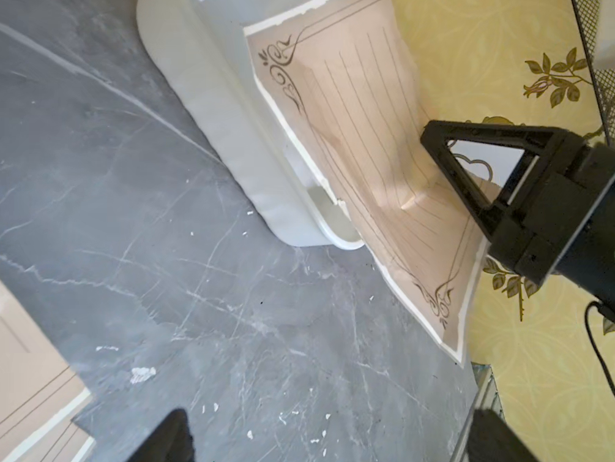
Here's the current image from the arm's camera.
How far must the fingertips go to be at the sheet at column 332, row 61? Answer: 19.2cm.
